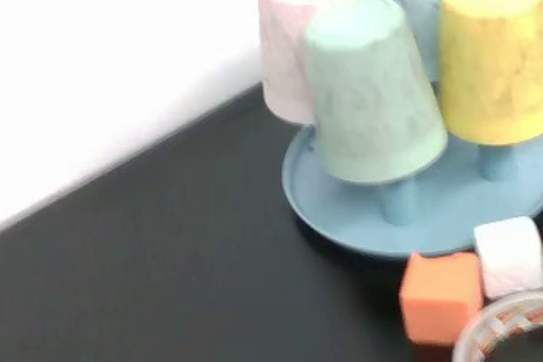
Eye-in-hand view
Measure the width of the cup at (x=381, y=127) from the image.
7.1cm
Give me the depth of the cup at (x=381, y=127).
53.7cm
